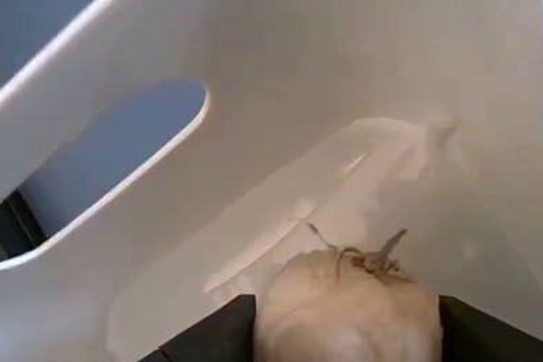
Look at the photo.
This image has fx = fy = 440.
- Is the off-white garlic bulb less than 9 mm from the gripper's fingertips?
- No.
